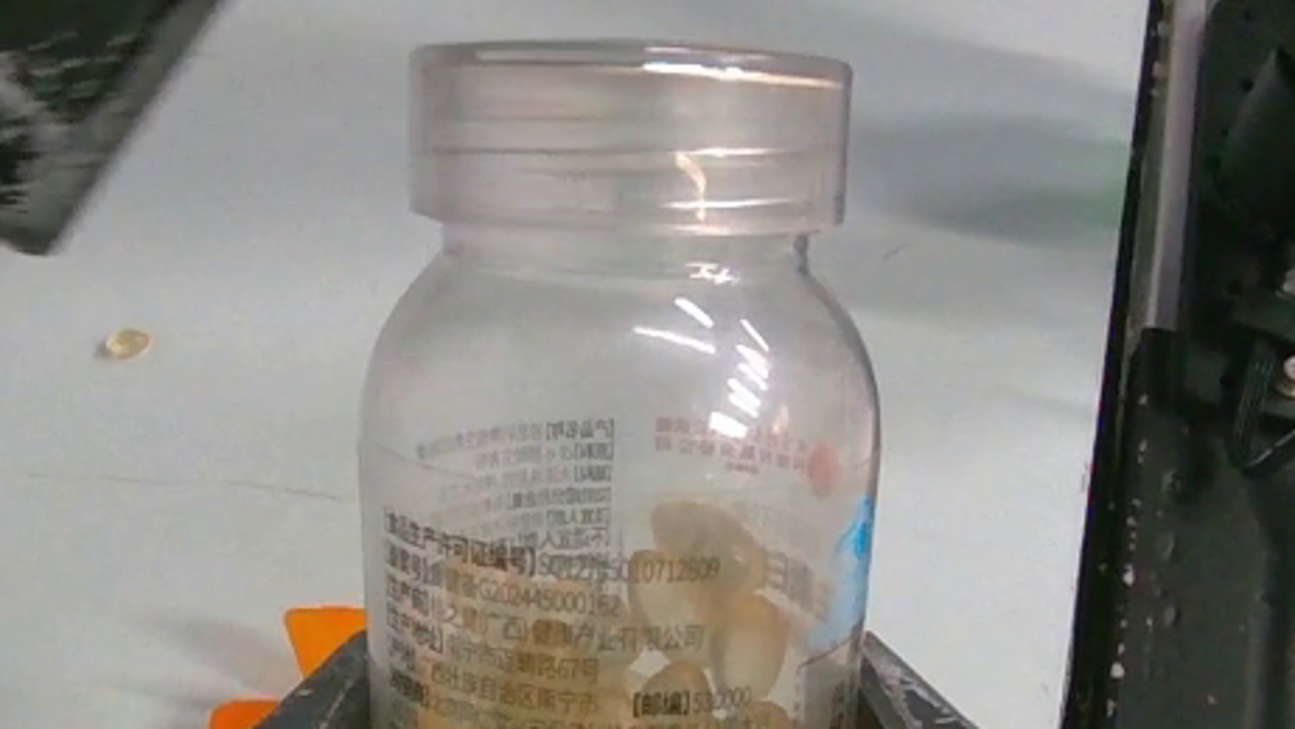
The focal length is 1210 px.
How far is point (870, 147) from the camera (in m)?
0.475
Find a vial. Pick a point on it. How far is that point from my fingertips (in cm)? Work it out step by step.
Where the fingertips would meet: at (628, 664), depth ~ 14.9 cm
Vial: at (623, 536), depth ~ 9.9 cm
Forward = object depth - fingertip depth = 9.9 - 14.9 = -5.0 cm
Right of the fingertips ~ 0.0 cm
Down from the fingertips ~ -1.7 cm
Distance = sqrt(forward**2 + right**2 + down**2) = sqrt((-5.0)**2 + 0.0**2 + (-1.7)**2) = 5.3 cm
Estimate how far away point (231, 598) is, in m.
0.393
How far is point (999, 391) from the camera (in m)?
0.420
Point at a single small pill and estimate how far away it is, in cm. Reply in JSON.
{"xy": [121, 346], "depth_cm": 44.2}
